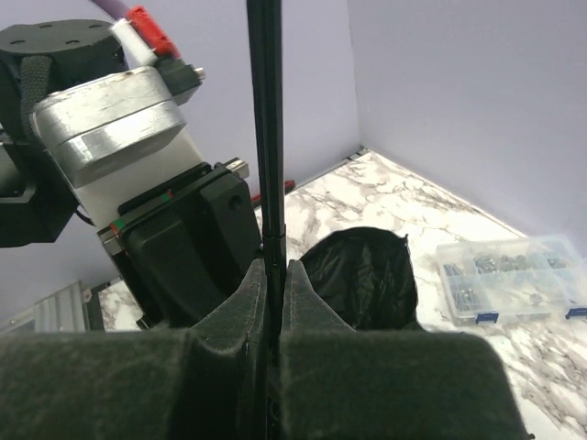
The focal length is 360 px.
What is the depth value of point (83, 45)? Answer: 6.8 in
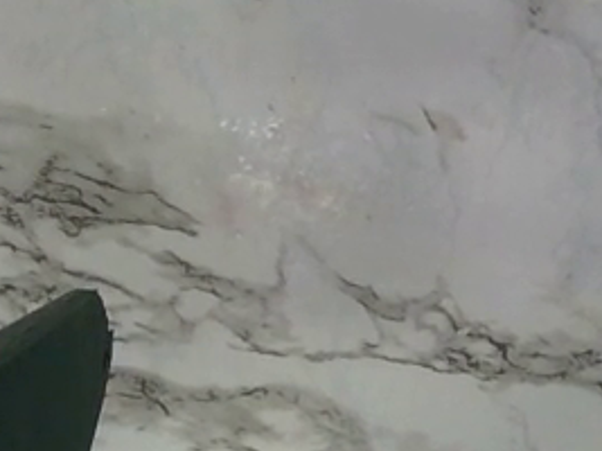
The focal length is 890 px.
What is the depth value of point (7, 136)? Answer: 8.5 in
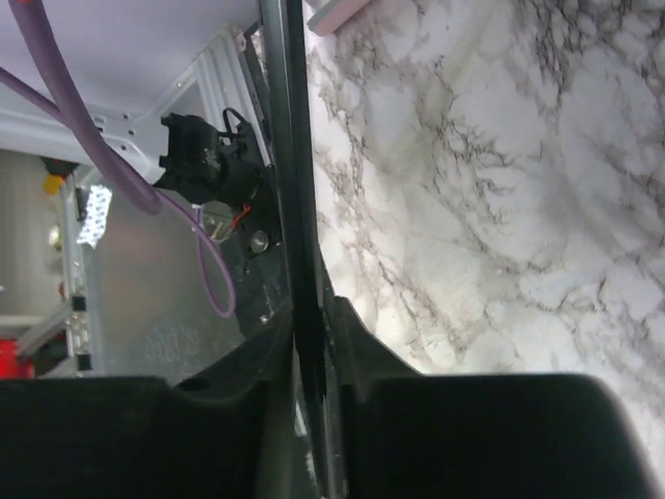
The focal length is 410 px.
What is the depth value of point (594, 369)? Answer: 12.7 in
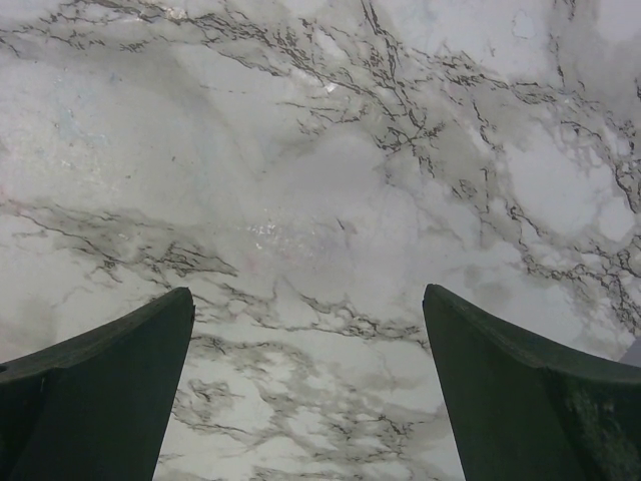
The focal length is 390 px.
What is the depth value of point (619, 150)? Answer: 9.2 in
